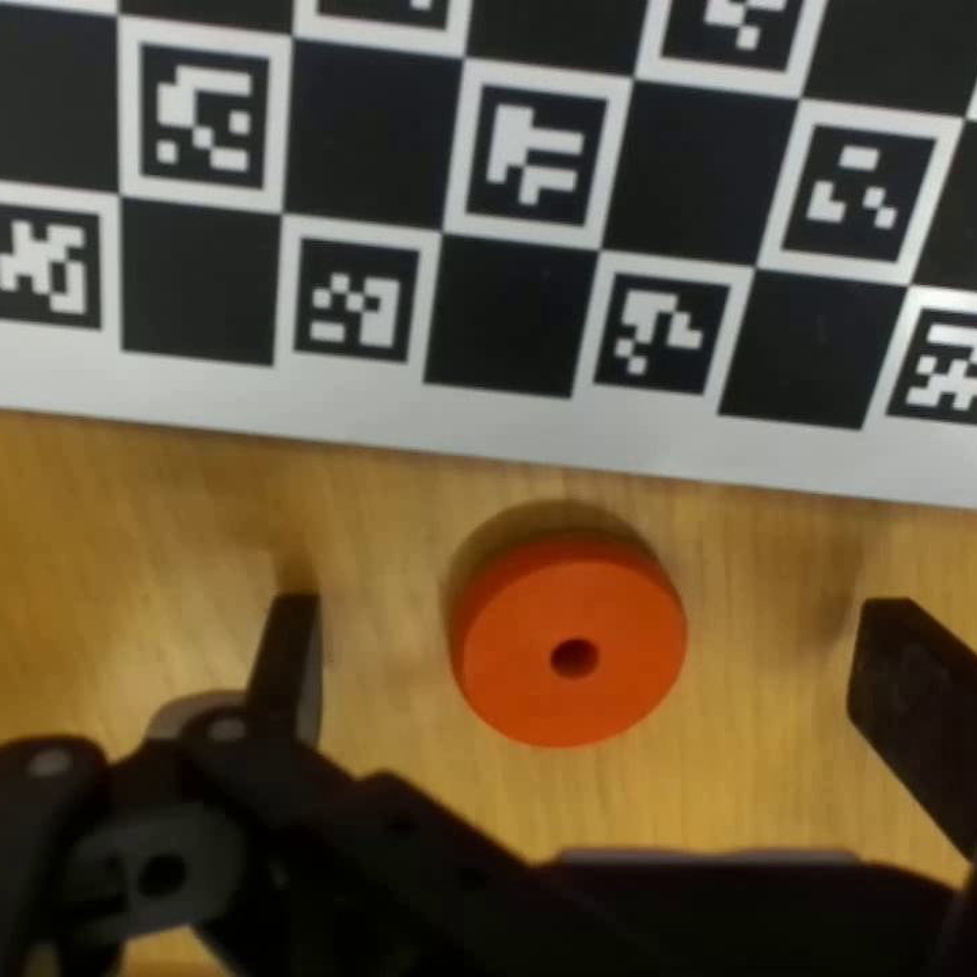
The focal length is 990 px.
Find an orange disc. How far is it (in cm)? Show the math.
Pixel: (570, 626)
Edge pixels: (453, 641), (685, 641)
Size in the image = 685 - 453 = 232 px
Physical size ≈ 3.7 cm
Depth = focal length * physical size / size in the image = 990 * 3.7 / 232 = 15.8 cm
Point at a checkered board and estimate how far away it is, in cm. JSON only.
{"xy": [691, 239], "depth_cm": 12.5}
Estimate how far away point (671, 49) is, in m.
0.116
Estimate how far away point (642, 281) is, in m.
0.128
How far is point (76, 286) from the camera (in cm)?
12.8
